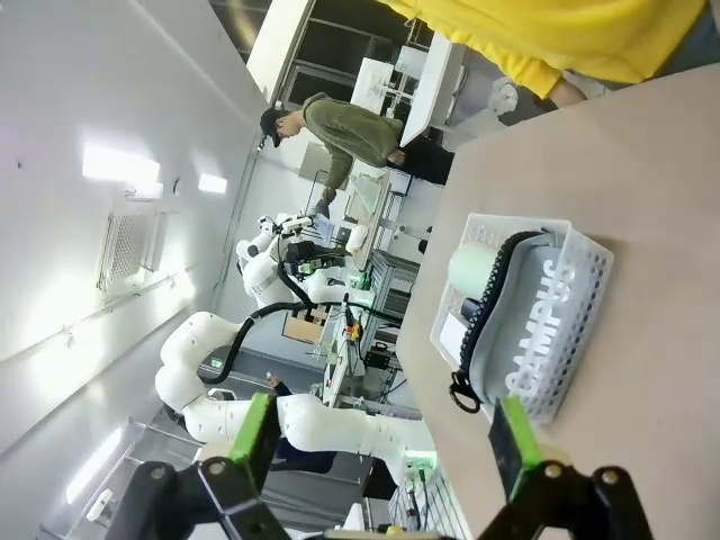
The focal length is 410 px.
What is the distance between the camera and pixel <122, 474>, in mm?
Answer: 2982 millimetres
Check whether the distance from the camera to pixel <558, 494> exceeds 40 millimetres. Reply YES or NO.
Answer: YES
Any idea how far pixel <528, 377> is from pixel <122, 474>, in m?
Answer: 3.924 metres
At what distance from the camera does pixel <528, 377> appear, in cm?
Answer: 37.3 centimetres
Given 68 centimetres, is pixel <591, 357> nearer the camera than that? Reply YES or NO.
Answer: YES
